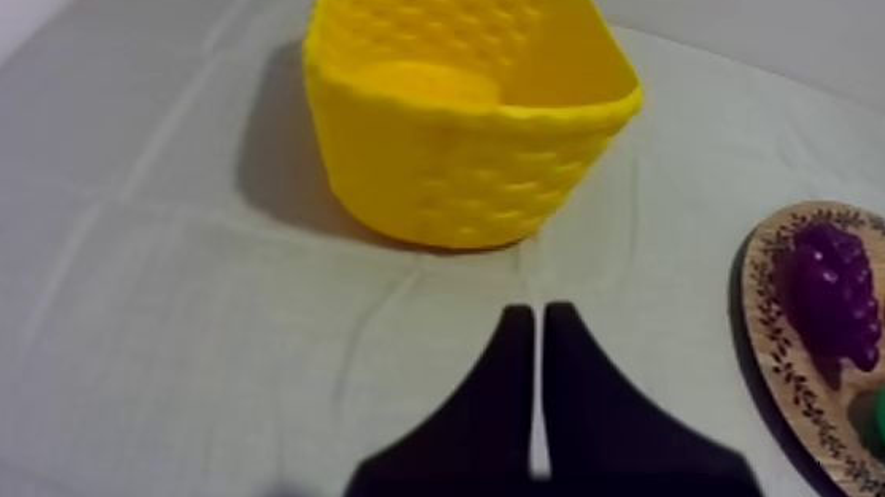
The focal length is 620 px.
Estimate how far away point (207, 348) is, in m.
0.286
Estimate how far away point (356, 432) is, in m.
0.277
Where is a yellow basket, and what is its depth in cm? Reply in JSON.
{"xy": [447, 143], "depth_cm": 30.3}
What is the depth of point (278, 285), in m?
0.329
